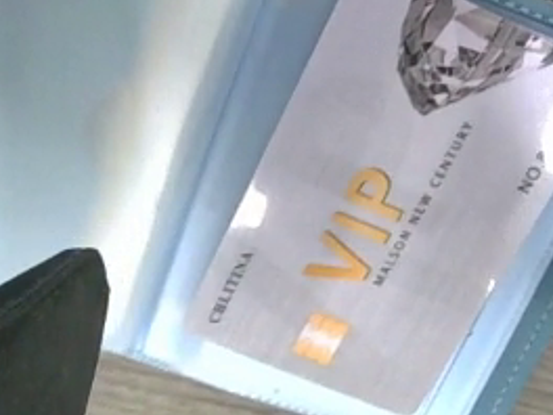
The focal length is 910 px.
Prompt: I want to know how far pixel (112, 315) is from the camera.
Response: 19.7 cm

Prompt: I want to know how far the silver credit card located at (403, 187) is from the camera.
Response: 17.6 cm

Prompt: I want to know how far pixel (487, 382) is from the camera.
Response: 19.7 cm

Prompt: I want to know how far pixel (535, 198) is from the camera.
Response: 17.5 cm

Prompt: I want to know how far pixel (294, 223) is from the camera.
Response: 18.2 cm

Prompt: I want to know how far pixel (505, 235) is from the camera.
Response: 17.9 cm

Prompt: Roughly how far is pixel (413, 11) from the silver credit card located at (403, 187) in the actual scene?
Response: 3.5 cm

